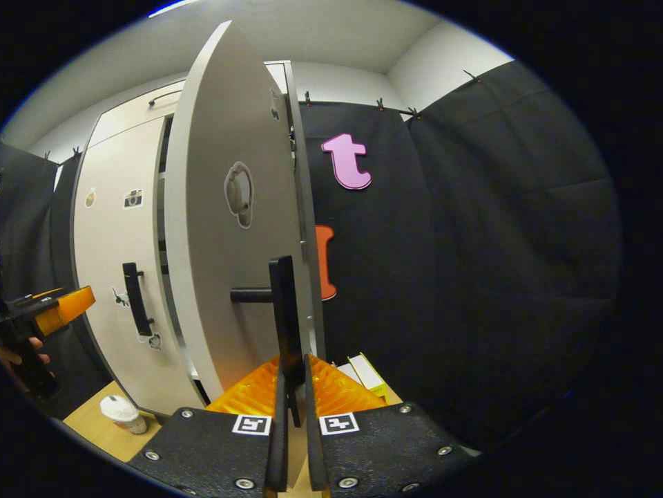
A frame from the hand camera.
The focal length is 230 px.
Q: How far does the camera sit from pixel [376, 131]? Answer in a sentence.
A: From the viewpoint of this photo, pixel [376, 131] is 89.5 cm away.
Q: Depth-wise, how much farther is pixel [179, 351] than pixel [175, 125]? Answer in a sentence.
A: The distance from the camera to pixel [179, 351] exceeds that to pixel [175, 125] by 16.7 cm.
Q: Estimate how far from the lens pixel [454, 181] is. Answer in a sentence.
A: Along the camera's viewing axis, pixel [454, 181] is 80.5 cm out.
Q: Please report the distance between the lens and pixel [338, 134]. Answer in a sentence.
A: Seen from the camera, pixel [338, 134] lies at a depth of 82.3 cm.
